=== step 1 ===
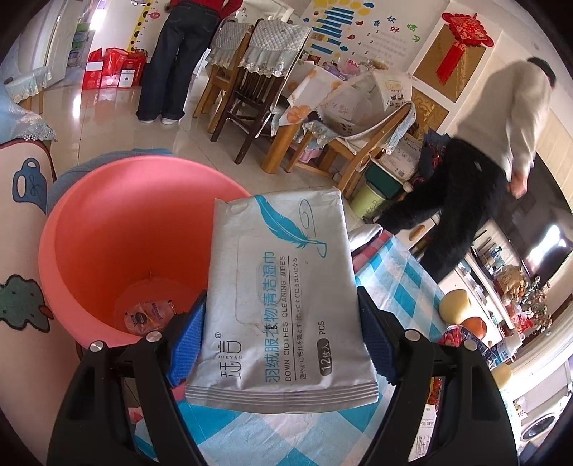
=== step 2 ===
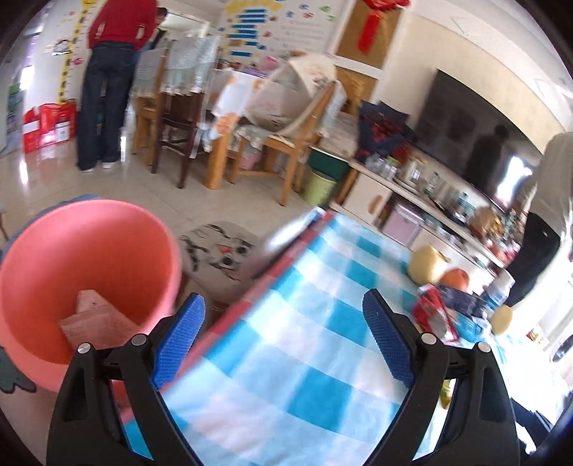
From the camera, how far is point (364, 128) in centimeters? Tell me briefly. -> The depth is 129.5 cm.
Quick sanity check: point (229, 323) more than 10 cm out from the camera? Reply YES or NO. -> YES.
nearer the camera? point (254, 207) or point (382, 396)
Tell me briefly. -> It looks like point (382, 396) is nearer.
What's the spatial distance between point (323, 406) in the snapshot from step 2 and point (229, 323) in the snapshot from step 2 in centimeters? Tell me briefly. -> Estimated: 12.3 cm.
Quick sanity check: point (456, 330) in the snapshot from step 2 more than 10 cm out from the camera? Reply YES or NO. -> YES.
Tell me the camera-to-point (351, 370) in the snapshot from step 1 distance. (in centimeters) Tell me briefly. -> 8.4 cm from the camera.
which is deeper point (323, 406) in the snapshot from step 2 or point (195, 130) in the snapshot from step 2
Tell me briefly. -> My answer is point (195, 130) in the snapshot from step 2.
